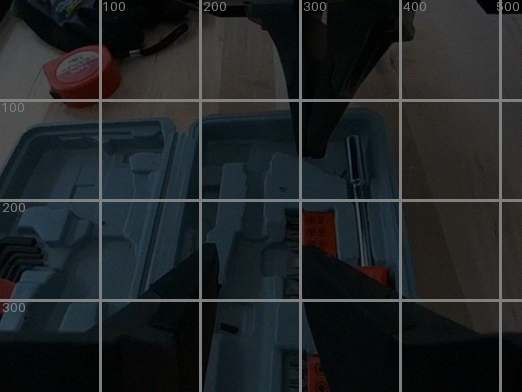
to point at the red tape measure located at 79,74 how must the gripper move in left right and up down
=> 0.135 meters to the left and 0.053 meters up
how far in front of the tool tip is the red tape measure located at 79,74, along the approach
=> 0.216 meters
